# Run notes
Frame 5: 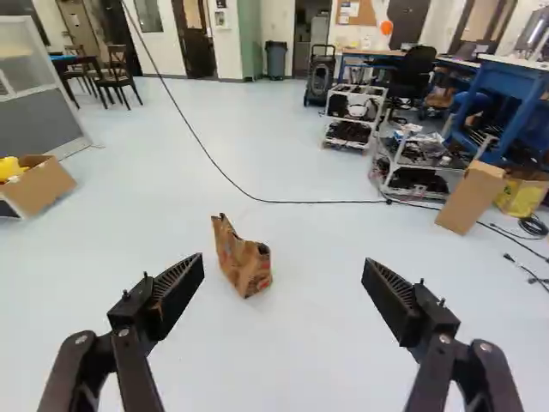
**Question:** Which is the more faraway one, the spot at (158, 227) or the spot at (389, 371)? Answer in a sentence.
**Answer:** Of the spot at (158, 227) and the spot at (389, 371), the more remote from the camera is the spot at (158, 227).

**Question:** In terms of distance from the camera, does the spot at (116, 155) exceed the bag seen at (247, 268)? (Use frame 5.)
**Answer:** yes

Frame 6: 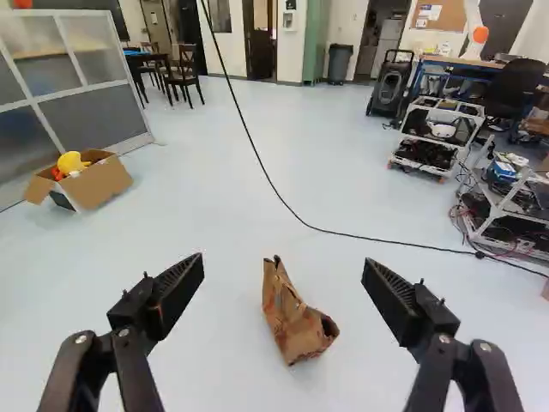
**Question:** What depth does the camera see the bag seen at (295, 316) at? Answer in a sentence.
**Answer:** In camera coordinates, the bag seen at (295, 316) has a depth of 0.78 metres.

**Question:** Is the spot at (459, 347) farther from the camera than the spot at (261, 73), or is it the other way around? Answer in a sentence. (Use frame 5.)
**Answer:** In terms of distance to the camera, between the spot at (459, 347) and the spot at (261, 73) the larger belongs to the spot at (261, 73).

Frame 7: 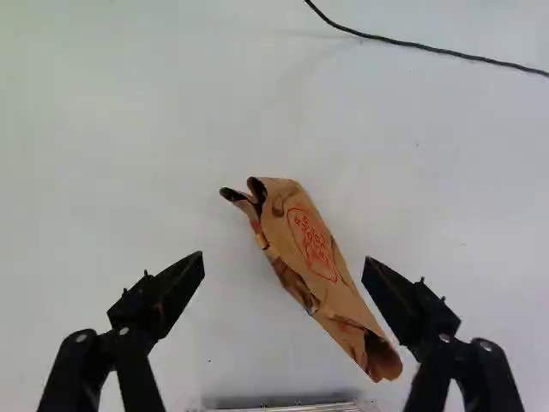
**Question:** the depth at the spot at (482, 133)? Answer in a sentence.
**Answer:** The depth at the spot at (482, 133) is 0.66 metres.

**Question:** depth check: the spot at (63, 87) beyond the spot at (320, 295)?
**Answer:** yes

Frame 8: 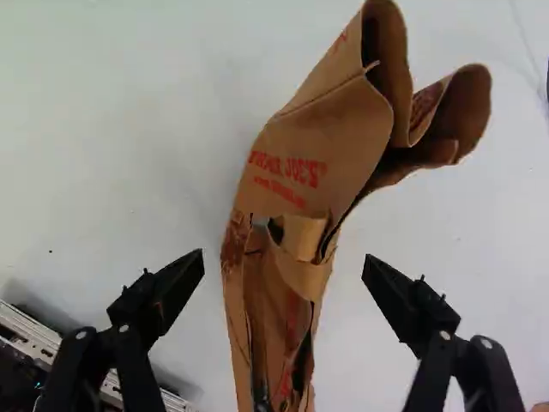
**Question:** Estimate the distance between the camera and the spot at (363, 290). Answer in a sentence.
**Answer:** The camera sees the spot at (363, 290) at a depth of 0.55 metres.

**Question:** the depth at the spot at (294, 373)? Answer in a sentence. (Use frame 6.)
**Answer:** Along the camera's viewing axis, the spot at (294, 373) is 0.85 metres out.

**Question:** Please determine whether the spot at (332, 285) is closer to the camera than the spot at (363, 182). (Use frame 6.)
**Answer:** yes

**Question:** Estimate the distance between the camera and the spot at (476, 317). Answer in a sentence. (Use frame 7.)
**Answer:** From the lens, the spot at (476, 317) is about 0.65 metres away.

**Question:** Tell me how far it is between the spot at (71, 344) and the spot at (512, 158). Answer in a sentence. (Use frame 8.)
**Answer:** The direct distance between the spot at (71, 344) and the spot at (512, 158) works out to 0.84 metres.

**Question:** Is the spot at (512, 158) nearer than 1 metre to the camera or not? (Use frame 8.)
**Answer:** yes

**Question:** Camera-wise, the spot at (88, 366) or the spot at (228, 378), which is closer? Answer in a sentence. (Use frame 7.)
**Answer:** Out of the spot at (88, 366) and the spot at (228, 378), closest to the camera is the spot at (88, 366).

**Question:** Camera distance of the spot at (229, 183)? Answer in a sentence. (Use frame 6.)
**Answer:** The spot at (229, 183) sits 1.99 metres from the camera.

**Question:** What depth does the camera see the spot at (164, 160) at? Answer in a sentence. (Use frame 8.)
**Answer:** The camera's distance to the spot at (164, 160) comes out to 0.41 metres.

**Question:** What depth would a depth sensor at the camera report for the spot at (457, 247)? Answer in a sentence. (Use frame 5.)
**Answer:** The camera sees the spot at (457, 247) at a depth of 1.36 metres.

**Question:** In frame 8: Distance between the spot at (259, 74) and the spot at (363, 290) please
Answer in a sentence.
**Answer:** As the crow flies, the spot at (259, 74) to the spot at (363, 290) is 0.56 metres.

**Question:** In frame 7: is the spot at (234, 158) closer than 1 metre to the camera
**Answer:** yes

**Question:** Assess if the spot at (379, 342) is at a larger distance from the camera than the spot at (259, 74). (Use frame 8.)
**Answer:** yes

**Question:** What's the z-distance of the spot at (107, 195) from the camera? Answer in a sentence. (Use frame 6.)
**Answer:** The camera's distance to the spot at (107, 195) comes out to 1.68 metres.

